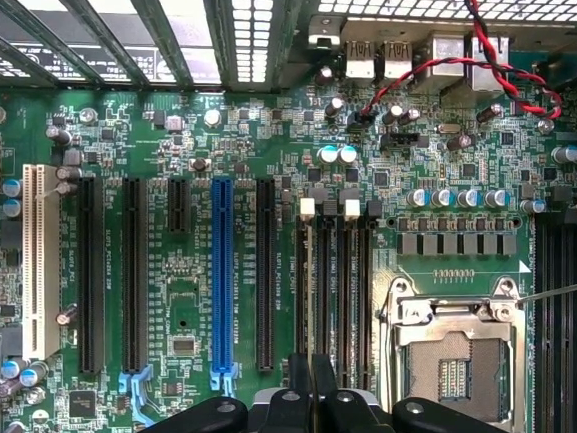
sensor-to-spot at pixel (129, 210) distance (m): 0.185
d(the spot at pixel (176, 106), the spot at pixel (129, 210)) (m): 0.055
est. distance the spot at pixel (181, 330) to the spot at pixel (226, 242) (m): 0.048
